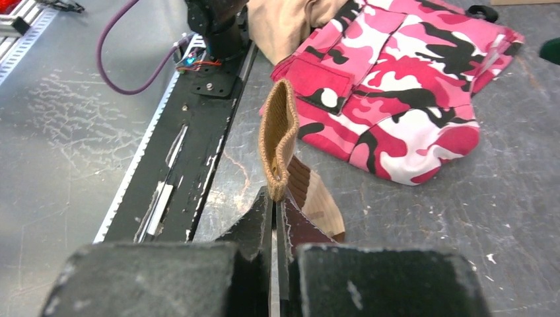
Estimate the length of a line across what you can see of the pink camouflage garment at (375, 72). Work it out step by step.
Actual size ≈ 26.0 cm
Edge pixels: (304, 41), (474, 116)
Size in the image = √((474 − 304)² + (116 − 41)²) = 186 px
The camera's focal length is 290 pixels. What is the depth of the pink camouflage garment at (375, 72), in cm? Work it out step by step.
Depth = focal length × actual size / size in the image = 290 × 26.0 / 186 = 40.5 cm
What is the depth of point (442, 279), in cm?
3.1
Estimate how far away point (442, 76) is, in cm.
38.8
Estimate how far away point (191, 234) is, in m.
0.37
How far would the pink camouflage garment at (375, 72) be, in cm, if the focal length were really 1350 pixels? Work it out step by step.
Depth = focal length × actual size / size in the image = 1350 × 26.0 / 186 = 188.7 cm
